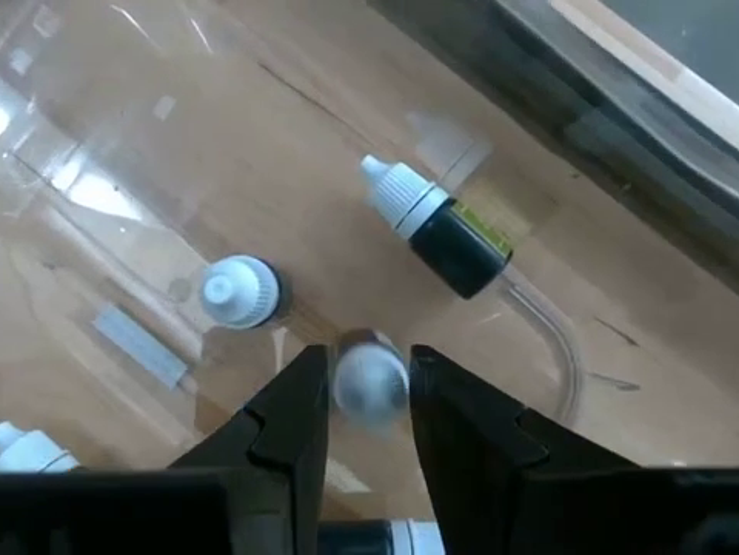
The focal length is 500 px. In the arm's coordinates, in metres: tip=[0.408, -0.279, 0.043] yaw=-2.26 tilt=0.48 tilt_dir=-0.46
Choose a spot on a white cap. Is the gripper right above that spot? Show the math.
White cap: at (240, 285)
Spot straight below the gripper: (372, 363)
Error right in the picture ≈ -0.031 m
Error up in the picture ≈ 0.017 m
Picture right, in the arm's axes = (cos(yaw), sin(yaw)) = (cos(-2.26), sin(-2.26)) = (-0.636, -0.772)
Picture up, in the arm's axes = (-sin(yaw), cos(yaw)) = (0.772, -0.636)
Move = error right × picture right + error up × picture up = -0.031 × (-0.636, -0.772) + 0.017 × (0.772, -0.636) = (0.033, 0.013) m
New position = tip + move = (0.408, -0.279) + (0.033, 0.013) = (0.441, -0.266) m
Length of the move = √(0.033² + 0.013²) = 0.035 m
Lined up (within 0.02 m)? 0.035 ≥ 0.02, so no
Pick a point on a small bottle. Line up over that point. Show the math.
Small bottle: at (462, 247)
Spot straight below the gripper: (372, 363)
Error right in the picture ≈ 0.023 m
Error up in the picture ≈ 0.029 m
Picture right, in the arm's axes = (cos(yaw), sin(yaw)) = (cos(-2.26), sin(-2.26)) = (-0.636, -0.772)
Picture up, in the arm's axes = (-sin(yaw), cos(yaw)) = (0.772, -0.636)
Move = error right × picture right + error up × picture up = 0.023 × (-0.636, -0.772) + 0.029 × (0.772, -0.636) = (0.008, -0.036) m
New position = tip + move = (0.408, -0.279) + (0.008, -0.036) = (0.416, -0.315) m
Length of the move = √(0.008² + (-0.036)²) = 0.037 m
Lined up to begin with (within 0.02 m)? 0.037 ≥ 0.02, so no
